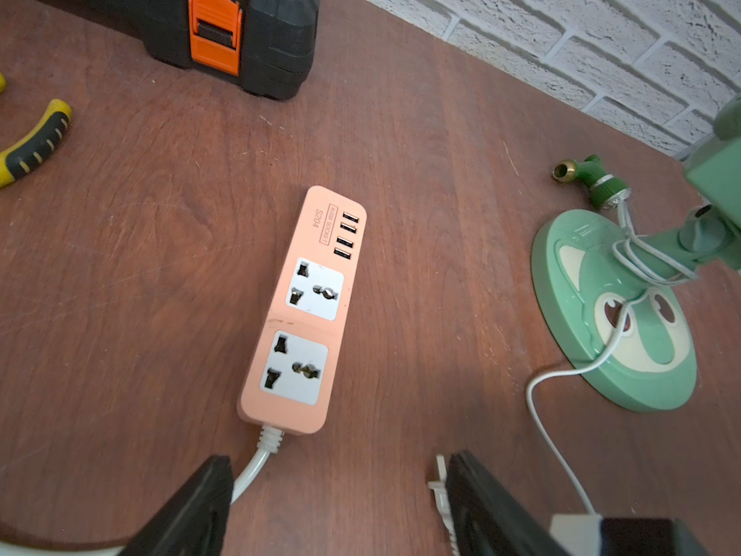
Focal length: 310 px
<question>Which direction, left or right, would a camera pan that heads away from the mint-green desk fan?</question>
<answer>left</answer>
<question>Moving your eyes upward from the bottom of the picture, which do you hit first: the mint-green desk fan or the peach power strip?</question>
<answer>the peach power strip</answer>
<question>If you reflected this image in a mirror held along its bottom edge, would the reflection show the peach power strip to the left or right of the mint-green desk fan?</question>
<answer>left</answer>
